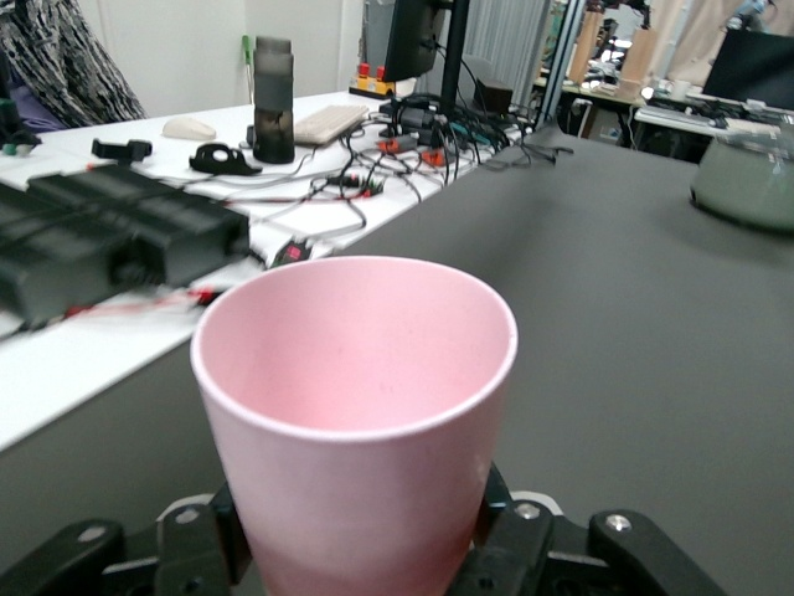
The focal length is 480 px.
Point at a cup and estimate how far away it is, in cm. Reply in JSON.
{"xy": [360, 397], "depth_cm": 15.5}
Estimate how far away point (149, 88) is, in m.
2.16
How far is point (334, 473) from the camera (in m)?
0.08
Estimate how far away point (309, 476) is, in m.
0.08
